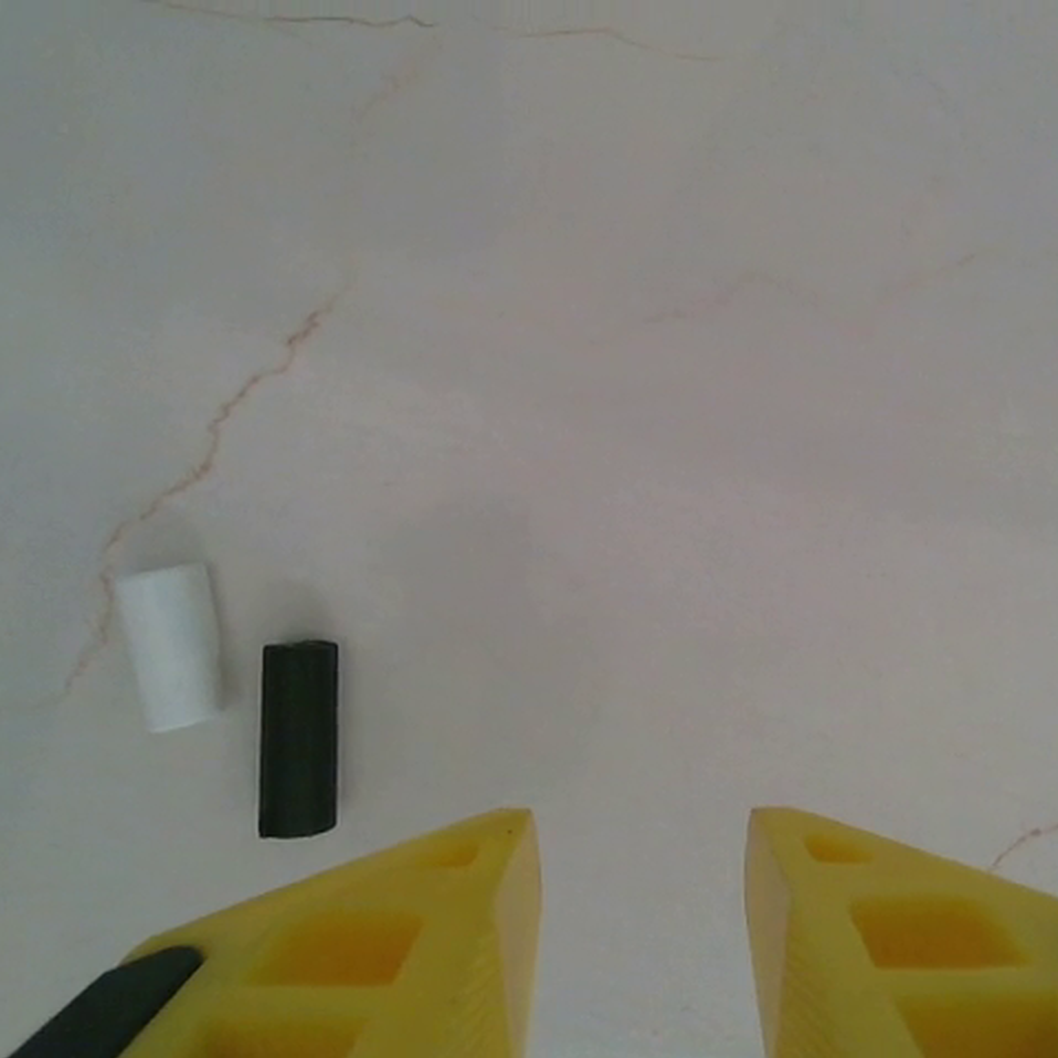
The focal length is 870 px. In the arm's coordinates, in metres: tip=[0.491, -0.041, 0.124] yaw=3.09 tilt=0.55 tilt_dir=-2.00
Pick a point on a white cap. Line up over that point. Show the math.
White cap: at (164, 646)
Going straight down, the gripper lands at: (541, 712)
Offset right in the image ≈ -0.074 m
Offset up in the image ≈ 0.017 m
Image right, in the arm's axes = (cos(yaw), sin(yaw)) = (cos(3.09), sin(3.09)) = (-0.999, 0.052)
Image up, in the arm's axes = (-sin(yaw), cos(yaw)) = (-0.052, -0.999)
Move = offset right * image right + offset up * image up = -0.074 * (-0.999, 0.052) + 0.017 * (-0.052, -0.999) = (0.073, -0.021) m
Target = tip + move = (0.491, -0.041) + (0.073, -0.021) = (0.564, -0.062) m
Length of the move = sqrt(0.073^2 + (-0.021)^2) = 0.076 m
Lined up to begin with (within 0.02 m)? 0.076 >= 0.02, so no
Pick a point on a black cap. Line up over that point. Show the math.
Black cap: at (299, 738)
Going straight down, the gripper lands at: (541, 712)
Offset right in the image ≈ -0.050 m
Offset up in the image ≈ -0.003 m
Image right, in the arm's axes = (cos(yaw), sin(yaw)) = (cos(3.09), sin(3.09)) = (-0.999, 0.052)
Image up, in the arm's axes = (-sin(yaw), cos(yaw)) = (-0.052, -0.999)
Move = offset right * image right + offset up * image up = -0.050 * (-0.999, 0.052) + (-0.003) * (-0.052, -0.999) = (0.050, 0.000) m
Target = tip + move = (0.491, -0.041) + (0.050, 0.000) = (0.541, -0.041) m
Length of the move = sqrt(0.050^2 + 0.000^2) = 0.050 m
Lined up to begin with (within 0.02 m)? 0.050 >= 0.02, so no
